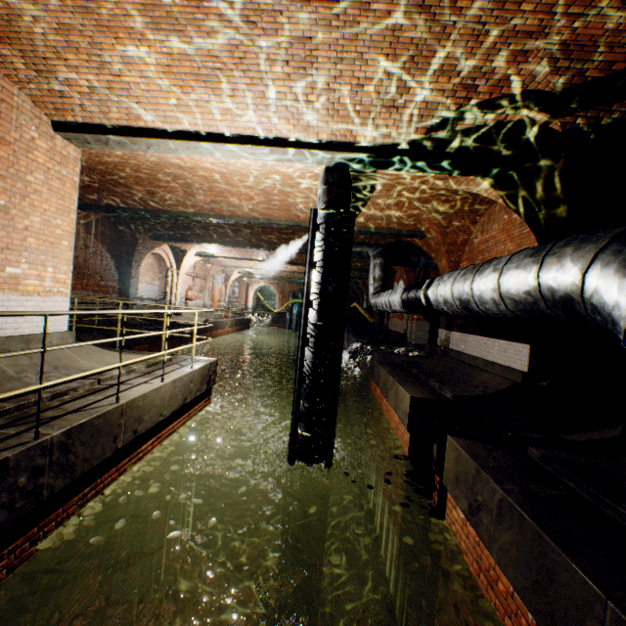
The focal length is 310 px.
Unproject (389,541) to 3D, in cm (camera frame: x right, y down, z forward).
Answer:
(174, 516, 708)

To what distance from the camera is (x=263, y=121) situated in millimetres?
5047

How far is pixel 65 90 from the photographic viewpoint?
483cm

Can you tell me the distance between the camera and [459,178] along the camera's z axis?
6629 mm

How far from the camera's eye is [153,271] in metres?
20.7

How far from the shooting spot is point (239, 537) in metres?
8.51

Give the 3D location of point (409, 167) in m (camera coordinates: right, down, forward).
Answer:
(1.75, -2.63, 5.68)

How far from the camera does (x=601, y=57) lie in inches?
139

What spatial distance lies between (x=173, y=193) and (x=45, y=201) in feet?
14.1

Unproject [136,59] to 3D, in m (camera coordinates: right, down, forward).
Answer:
(-2.37, -3.41, 4.20)

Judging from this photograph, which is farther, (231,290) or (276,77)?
(231,290)

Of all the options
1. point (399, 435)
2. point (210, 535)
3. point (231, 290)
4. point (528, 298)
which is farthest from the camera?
point (231, 290)

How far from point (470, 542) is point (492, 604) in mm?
570

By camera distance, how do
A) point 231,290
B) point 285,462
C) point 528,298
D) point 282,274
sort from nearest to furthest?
point 528,298 → point 285,462 → point 282,274 → point 231,290

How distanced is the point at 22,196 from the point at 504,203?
866cm

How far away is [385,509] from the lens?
770 cm

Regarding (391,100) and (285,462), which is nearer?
(391,100)

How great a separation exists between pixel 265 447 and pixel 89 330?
9064mm

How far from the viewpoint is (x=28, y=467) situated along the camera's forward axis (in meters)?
3.09

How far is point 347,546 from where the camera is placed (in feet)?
27.7

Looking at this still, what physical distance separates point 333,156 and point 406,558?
7.47 meters

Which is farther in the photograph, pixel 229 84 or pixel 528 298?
pixel 229 84

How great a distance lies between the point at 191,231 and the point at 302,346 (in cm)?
1155
